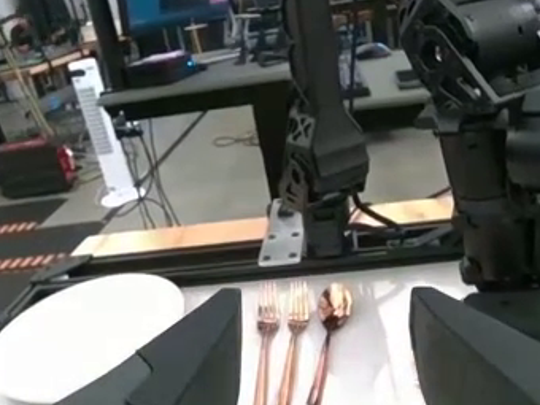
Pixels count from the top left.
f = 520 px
Would you say the spoon @ (331, 324) sits under 700 millimetres away from the camera?
(A) No
(B) Yes
B
Okay, the round white plate @ (88, 335) versus the point at (299, 401): which one's closer to the camera?
(A) the round white plate @ (88, 335)
(B) the point at (299, 401)
B
what is distance of the point at (259, 386) to the camera
(A) 438 millimetres
(B) 832 millimetres
A
